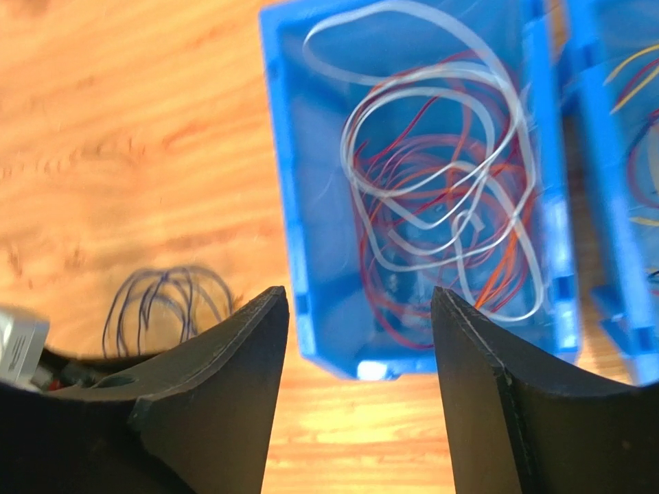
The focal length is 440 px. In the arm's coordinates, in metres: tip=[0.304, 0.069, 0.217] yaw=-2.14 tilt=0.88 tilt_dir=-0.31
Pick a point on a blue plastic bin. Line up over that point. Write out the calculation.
Blue plastic bin: at (388, 43)
Spot straight below the gripper: (438, 257)
Gap right in the image: about -0.022 m
Gap up in the image: about 0.138 m
Image right, in the arm's axes = (cos(yaw), sin(yaw)) = (cos(-2.14), sin(-2.14)) = (-0.539, -0.842)
Image up, in the arm's axes = (-sin(yaw), cos(yaw)) = (0.842, -0.539)
Move = gap right * image right + gap up * image up = -0.022 * (-0.539, -0.842) + 0.138 * (0.842, -0.539) = (0.128, -0.056) m
Target = tip + move = (0.304, 0.069) + (0.128, -0.056) = (0.432, 0.013) m
Length of the move = sqrt(0.128^2 + (-0.056)^2) = 0.140 m
Lined up before the move (within 0.02 m)? 0.140 >= 0.02, so no
